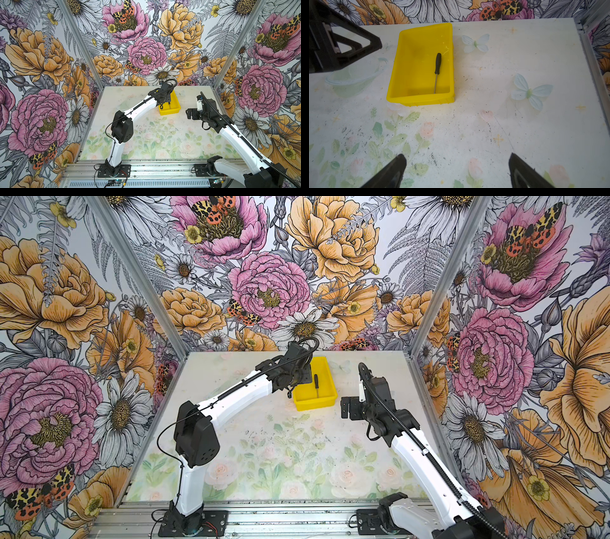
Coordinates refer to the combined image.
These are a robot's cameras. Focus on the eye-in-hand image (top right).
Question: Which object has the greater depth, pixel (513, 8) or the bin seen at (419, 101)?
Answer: pixel (513, 8)

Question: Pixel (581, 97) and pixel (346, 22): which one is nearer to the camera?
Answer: pixel (346, 22)

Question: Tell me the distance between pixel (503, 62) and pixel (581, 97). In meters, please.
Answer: 0.216 meters

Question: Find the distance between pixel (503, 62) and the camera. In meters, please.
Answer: 0.345 meters

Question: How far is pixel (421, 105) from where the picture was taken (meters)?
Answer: 0.334 meters

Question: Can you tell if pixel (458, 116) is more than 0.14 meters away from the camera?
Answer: yes

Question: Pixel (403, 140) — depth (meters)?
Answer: 0.306 meters

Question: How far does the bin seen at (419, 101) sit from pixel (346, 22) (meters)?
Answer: 0.166 meters

